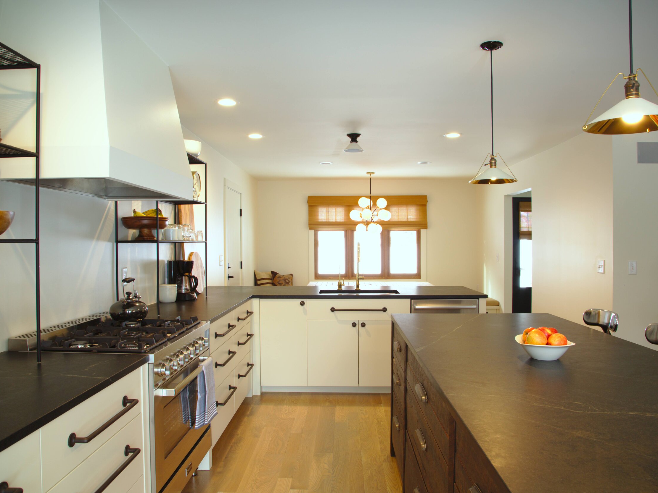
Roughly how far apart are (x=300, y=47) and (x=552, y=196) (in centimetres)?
370

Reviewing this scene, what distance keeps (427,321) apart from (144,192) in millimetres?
1719

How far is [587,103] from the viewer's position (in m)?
3.06

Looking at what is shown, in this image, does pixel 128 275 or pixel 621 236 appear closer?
pixel 128 275

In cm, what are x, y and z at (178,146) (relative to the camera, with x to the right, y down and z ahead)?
(-86, -57, 236)

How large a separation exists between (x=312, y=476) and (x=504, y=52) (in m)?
2.60

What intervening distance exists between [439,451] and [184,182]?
1.93m

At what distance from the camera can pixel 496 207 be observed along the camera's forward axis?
6290 mm

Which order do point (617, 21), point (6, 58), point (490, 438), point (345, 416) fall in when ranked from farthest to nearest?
point (345, 416), point (617, 21), point (6, 58), point (490, 438)

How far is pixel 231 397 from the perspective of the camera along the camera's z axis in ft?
9.31

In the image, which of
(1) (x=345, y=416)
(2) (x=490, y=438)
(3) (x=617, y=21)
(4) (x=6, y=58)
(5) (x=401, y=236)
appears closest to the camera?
(2) (x=490, y=438)

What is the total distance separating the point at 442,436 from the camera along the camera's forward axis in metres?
1.27

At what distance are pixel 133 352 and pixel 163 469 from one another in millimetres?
533

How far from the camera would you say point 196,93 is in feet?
9.38

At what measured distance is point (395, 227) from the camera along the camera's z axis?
23.4 ft

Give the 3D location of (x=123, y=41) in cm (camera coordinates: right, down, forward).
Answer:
(-92, -92, 186)

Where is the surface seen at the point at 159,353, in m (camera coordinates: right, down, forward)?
(-0.70, 0.45, 1.72)

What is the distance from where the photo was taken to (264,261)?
717 cm

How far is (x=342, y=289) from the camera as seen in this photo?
12.8 ft

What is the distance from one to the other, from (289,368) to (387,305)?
40.2 inches

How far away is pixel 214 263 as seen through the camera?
14.9ft

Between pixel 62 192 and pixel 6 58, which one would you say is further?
pixel 62 192
